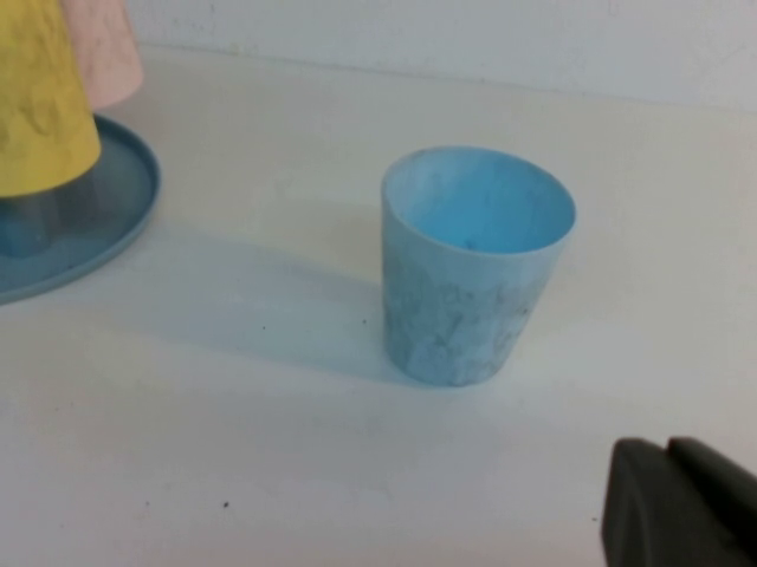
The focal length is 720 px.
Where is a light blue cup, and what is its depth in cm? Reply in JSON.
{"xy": [476, 262], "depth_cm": 27.2}
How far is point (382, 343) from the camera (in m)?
0.35
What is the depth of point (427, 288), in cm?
28.8
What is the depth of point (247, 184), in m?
0.44
